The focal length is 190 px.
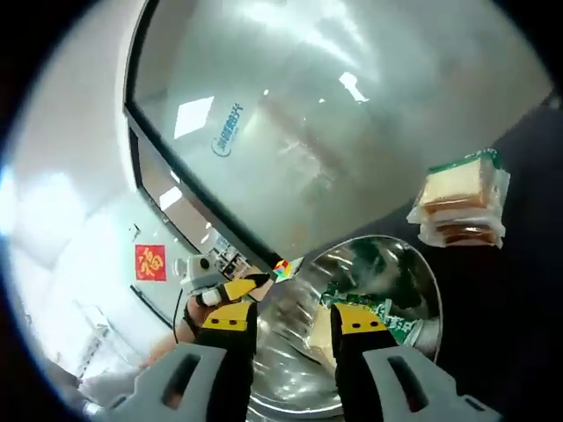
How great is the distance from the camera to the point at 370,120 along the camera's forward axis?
363mm

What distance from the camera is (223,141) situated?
60.4 cm

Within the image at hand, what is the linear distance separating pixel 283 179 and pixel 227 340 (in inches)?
21.95

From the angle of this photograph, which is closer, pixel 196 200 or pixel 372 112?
pixel 372 112

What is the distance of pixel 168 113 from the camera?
64.8 centimetres

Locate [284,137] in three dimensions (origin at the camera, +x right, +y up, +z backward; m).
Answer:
(-0.021, 0.223, -0.496)

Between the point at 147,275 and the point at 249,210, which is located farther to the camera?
the point at 147,275

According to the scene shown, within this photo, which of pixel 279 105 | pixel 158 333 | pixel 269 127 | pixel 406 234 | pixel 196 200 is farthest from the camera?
pixel 158 333

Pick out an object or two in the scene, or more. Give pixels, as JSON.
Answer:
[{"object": "dark counter", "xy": [515, 299]}]

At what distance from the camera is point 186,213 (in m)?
1.29

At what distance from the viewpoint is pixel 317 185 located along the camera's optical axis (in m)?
0.55

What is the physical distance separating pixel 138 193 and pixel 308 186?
1.87 meters

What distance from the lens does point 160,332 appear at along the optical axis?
3.475ft

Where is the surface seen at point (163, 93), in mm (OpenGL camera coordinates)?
(-617, 586, -581)

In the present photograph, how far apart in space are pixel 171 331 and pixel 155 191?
1284 mm

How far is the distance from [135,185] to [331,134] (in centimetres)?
197.6

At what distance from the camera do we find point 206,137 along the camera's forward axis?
631mm

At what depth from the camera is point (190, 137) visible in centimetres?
67.6
